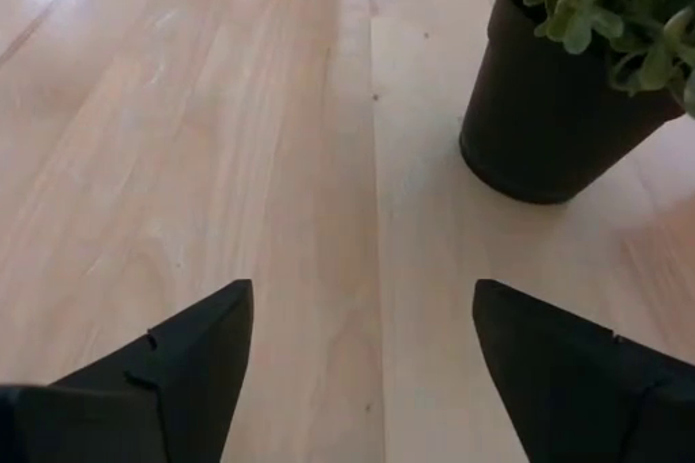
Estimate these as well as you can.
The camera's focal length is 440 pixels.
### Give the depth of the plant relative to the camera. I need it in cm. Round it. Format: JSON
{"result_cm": 9}

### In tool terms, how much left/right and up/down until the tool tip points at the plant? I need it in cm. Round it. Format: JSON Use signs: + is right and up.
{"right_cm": 7, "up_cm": 6}

